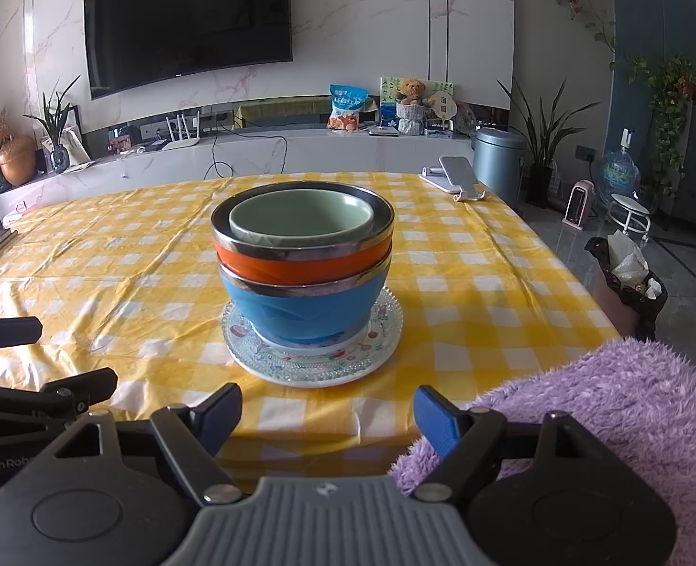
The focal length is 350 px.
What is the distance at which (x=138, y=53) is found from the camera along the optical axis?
53.82 inches

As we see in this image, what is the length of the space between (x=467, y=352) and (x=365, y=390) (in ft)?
0.271

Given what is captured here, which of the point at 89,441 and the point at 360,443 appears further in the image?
the point at 360,443

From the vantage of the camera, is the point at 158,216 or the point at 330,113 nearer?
the point at 158,216

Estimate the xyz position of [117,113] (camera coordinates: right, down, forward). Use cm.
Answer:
(-131.6, -101.6, 160.4)

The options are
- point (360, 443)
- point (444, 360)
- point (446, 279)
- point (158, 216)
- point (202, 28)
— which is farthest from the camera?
point (202, 28)

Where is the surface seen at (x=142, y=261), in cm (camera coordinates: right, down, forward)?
(-23.7, -2.8, 36.9)

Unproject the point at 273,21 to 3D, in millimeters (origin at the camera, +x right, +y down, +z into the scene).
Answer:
(-333, -1259, 1360)

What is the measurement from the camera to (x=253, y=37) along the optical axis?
4.581ft

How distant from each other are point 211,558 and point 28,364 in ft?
1.071

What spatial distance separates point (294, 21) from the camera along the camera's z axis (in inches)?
56.20

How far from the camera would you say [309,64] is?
1560mm

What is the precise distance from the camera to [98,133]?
1669 millimetres

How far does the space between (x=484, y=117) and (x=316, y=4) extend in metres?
1.051

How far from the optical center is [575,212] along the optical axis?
1.480 metres

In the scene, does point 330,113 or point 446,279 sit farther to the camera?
point 330,113

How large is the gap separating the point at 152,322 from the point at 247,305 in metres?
0.116

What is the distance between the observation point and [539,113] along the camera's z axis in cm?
162.0

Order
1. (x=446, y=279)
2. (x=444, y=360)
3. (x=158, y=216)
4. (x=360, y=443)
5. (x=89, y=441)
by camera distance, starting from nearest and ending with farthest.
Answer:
(x=89, y=441) → (x=360, y=443) → (x=444, y=360) → (x=446, y=279) → (x=158, y=216)

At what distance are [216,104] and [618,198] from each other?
221.8cm

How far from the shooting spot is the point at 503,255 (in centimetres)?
37.9

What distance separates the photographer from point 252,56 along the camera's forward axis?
1.451 meters

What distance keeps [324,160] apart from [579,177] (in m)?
1.589
